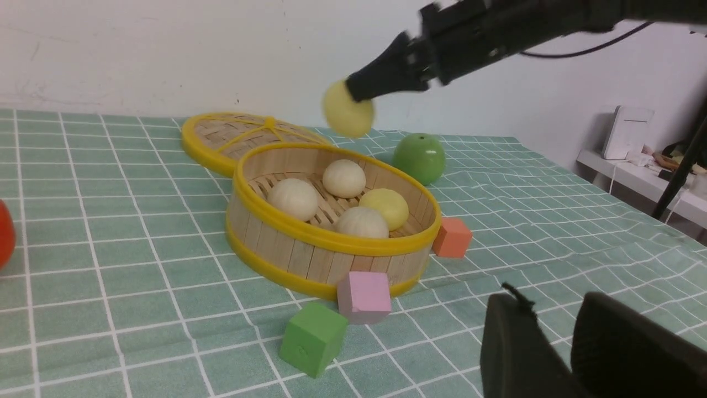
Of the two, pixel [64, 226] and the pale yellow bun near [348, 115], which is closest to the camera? pixel [64, 226]
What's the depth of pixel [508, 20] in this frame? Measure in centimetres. 41.1 centimetres
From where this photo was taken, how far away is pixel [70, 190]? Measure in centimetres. 47.4 centimetres
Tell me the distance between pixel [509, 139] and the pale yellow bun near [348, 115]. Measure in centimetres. 76.2 centimetres
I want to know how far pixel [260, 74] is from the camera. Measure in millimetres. 770 millimetres
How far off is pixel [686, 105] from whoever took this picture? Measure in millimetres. 1554 millimetres
